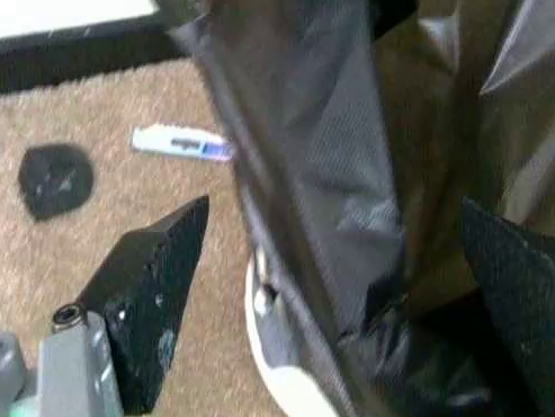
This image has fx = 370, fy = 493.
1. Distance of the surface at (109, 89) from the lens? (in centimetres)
41.3
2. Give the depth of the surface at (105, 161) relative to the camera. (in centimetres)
39.4
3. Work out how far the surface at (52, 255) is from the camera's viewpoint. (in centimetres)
35.7
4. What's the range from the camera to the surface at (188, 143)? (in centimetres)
42.1
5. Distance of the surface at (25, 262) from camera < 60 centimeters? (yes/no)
Yes
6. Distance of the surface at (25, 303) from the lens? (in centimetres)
34.0
